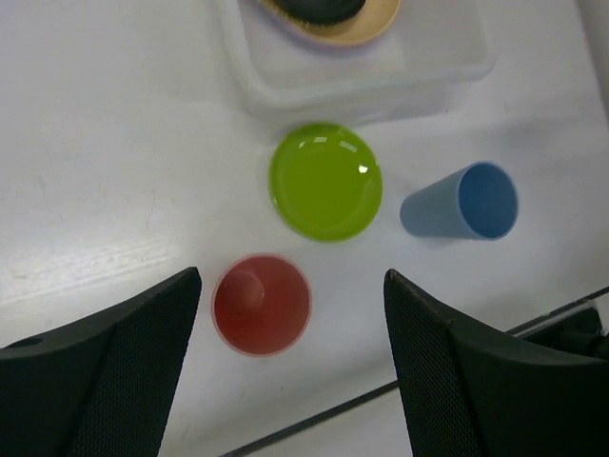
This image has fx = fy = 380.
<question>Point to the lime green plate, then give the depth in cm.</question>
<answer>(x=325, y=181), 47.2 centimeters</answer>
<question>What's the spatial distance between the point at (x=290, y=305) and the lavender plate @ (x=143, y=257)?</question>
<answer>I can't tell, because I don't see any lavender plate.</answer>
